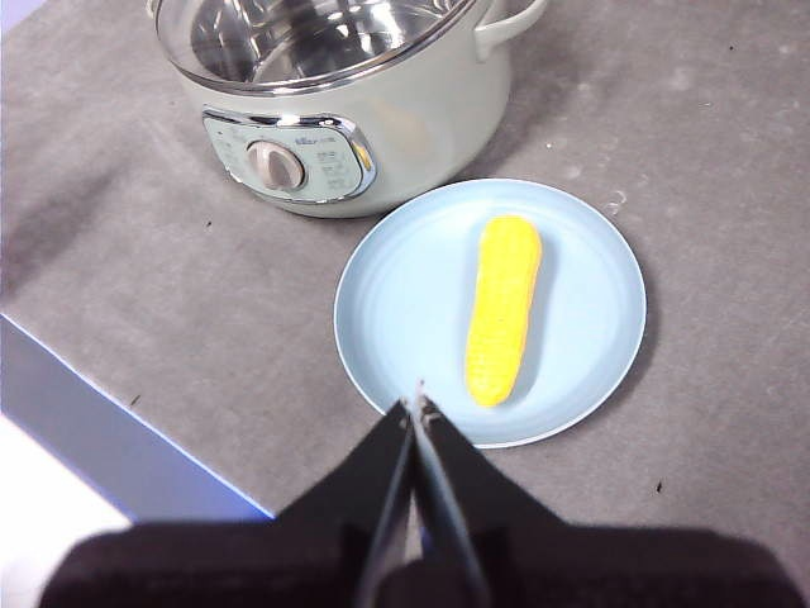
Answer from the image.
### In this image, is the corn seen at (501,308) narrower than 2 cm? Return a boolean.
false

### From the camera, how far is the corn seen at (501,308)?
about 13.7 in

